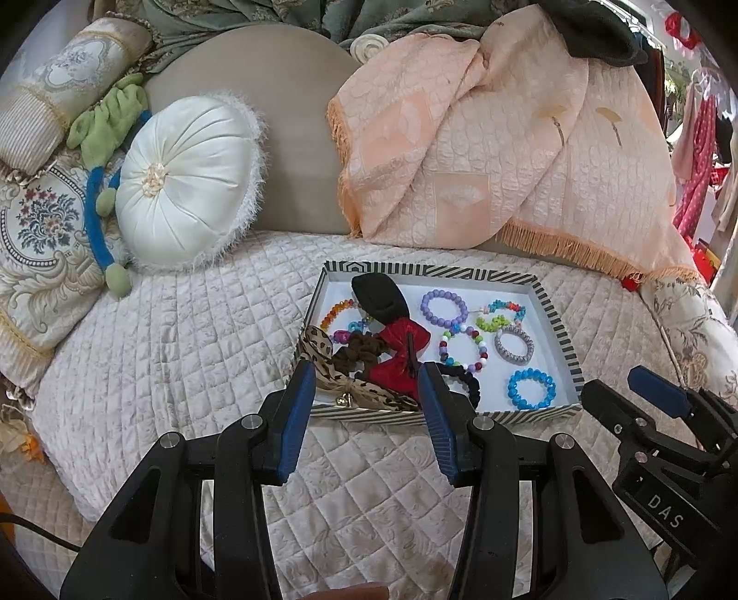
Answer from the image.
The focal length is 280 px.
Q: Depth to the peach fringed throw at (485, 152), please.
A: approx. 40.3 centimetres
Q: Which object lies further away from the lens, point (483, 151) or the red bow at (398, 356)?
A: point (483, 151)
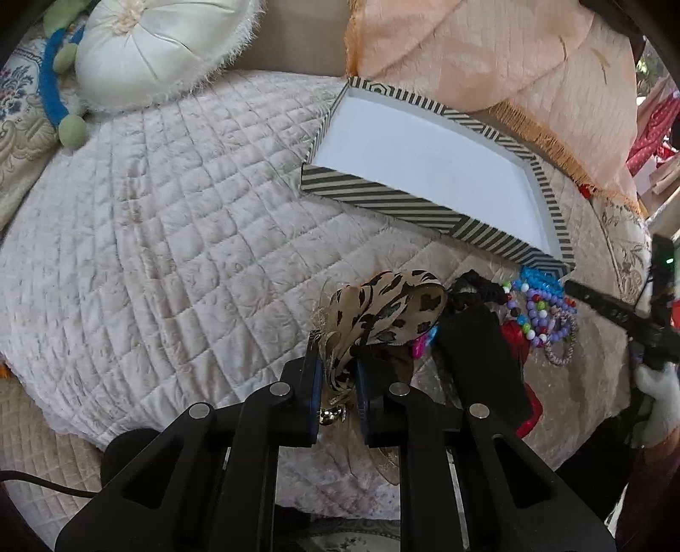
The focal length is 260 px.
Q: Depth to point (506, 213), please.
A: approx. 27.5 centimetres
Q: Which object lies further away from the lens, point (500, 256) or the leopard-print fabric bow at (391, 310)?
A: point (500, 256)
